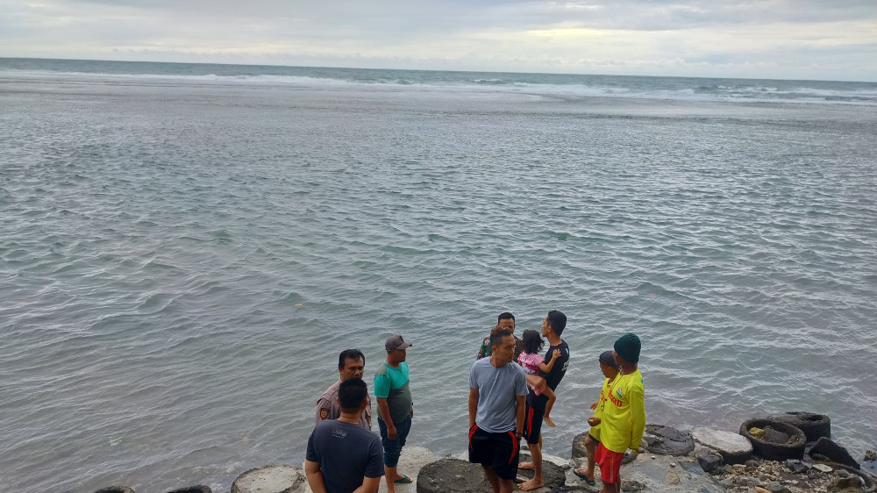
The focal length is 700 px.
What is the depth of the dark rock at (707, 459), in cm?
773.4
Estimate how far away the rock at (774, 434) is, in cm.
843.0
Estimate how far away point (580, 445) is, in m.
8.234
